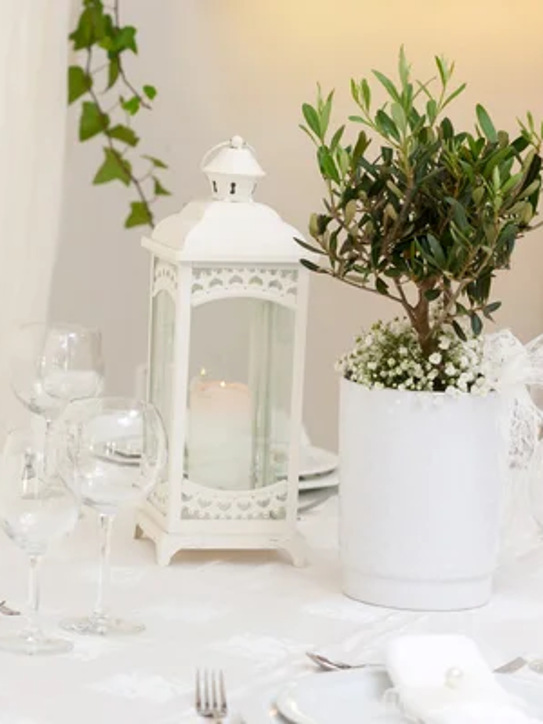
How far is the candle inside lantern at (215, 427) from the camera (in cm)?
262.3
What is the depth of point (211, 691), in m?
2.186
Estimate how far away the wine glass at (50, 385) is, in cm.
265.2
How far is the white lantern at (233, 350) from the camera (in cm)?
262.1
